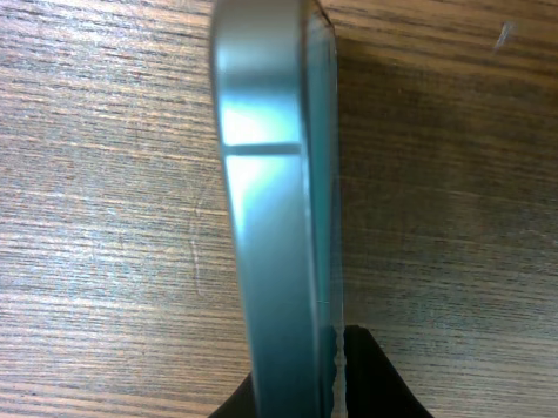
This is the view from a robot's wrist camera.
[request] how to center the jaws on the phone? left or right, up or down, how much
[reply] left by 5 mm / up by 68 mm
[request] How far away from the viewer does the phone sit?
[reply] 44 mm
